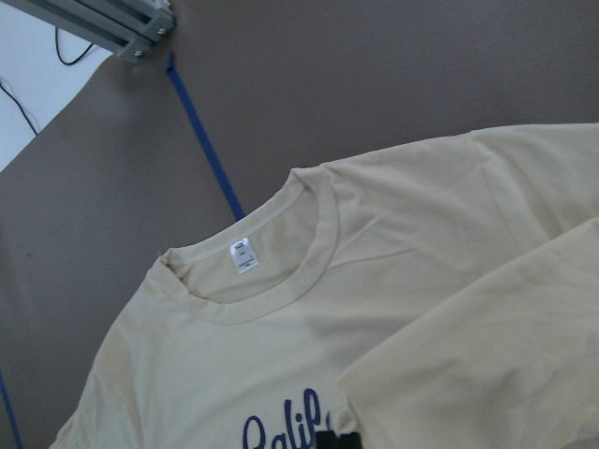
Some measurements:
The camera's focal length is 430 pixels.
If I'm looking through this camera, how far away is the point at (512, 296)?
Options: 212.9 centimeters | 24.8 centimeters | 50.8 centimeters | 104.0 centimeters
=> 24.8 centimeters
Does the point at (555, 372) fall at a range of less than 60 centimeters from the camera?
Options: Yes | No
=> Yes
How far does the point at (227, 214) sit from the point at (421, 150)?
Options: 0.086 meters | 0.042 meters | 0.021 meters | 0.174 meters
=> 0.174 meters
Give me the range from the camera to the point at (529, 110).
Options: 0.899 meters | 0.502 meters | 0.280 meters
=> 0.280 meters
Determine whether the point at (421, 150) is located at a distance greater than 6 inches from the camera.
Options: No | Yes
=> Yes
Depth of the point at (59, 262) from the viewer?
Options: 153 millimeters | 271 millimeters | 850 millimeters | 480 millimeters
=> 480 millimeters
